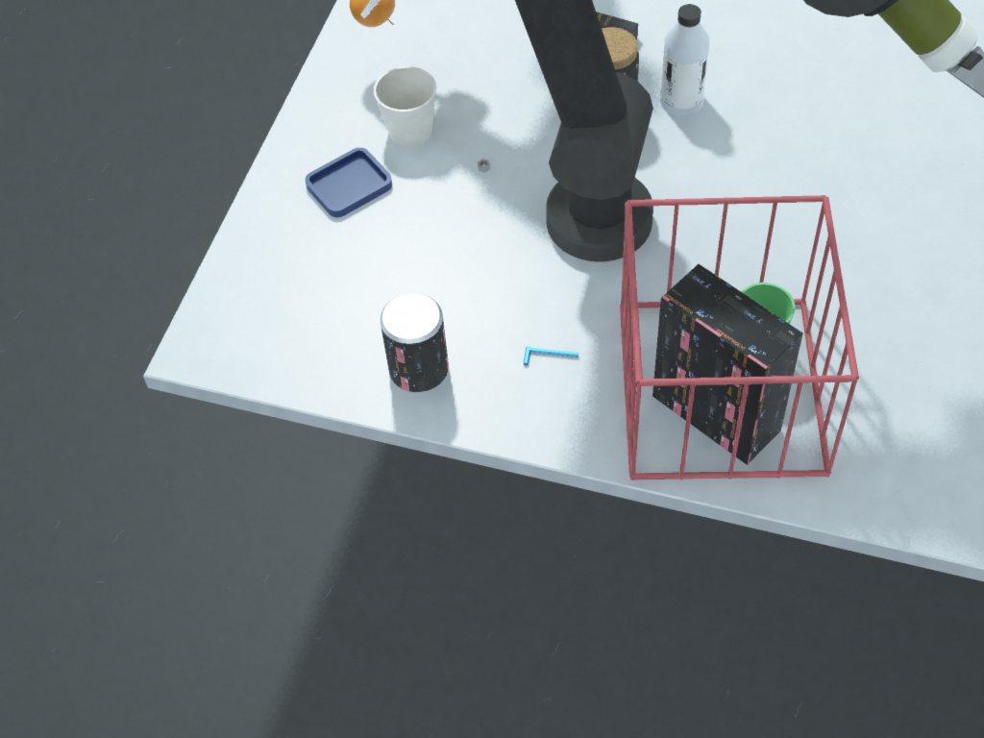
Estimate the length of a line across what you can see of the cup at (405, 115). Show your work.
Physical size: about 10.6 cm
Edges: (405, 66), (405, 145)
Apparent size = 145 - 66 = 79 px
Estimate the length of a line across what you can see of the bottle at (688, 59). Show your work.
Physical size: about 5.7 cm
Edges: (663, 57), (706, 62)
Apparent size = sqrt((706 - 663)^2 + (62 - 57)^2) = 43 px
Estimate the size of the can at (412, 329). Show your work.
Physical size: about 12.5 cm
Edges: (407, 293), (423, 391)
Apparent size = sqrt((423 - 407)^2 + (391 - 293)^2) = 99 px
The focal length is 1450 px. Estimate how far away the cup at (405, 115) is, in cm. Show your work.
Distance from the camera = focal length * physical size / apparent size = 1450 * 10.6 / 79 = 194.6 cm
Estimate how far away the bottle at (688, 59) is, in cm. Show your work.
Distance from the camera = focal length * physical size / apparent size = 1450 * 5.7 / 43 = 192.2 cm
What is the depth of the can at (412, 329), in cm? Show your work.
Distance from the camera = focal length * physical size / apparent size = 1450 * 12.5 / 99 = 183.1 cm
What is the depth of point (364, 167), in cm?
197.6
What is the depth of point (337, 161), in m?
1.972
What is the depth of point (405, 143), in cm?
199.3
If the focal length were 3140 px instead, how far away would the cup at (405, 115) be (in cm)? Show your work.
Distance from the camera = focal length * physical size / apparent size = 3140 * 10.6 / 79 = 421.3 cm
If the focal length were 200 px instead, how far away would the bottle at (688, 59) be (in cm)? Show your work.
Distance from the camera = focal length * physical size / apparent size = 200 * 5.7 / 43 = 26.5 cm
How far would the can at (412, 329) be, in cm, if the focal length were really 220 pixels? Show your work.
Distance from the camera = focal length * physical size / apparent size = 220 * 12.5 / 99 = 27.8 cm
